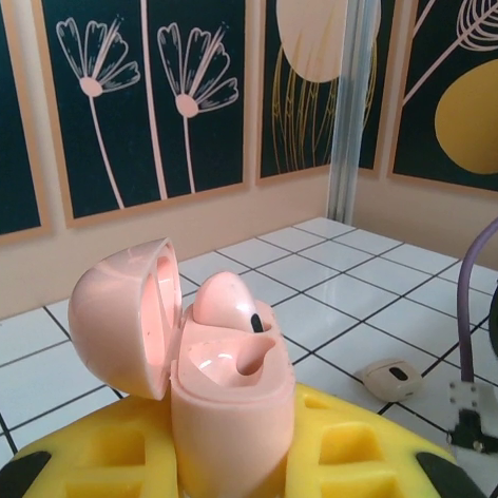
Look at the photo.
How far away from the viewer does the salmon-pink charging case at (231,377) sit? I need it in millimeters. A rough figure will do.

73

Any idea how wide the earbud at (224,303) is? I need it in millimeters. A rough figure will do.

13

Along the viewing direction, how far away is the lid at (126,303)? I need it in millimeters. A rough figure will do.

62

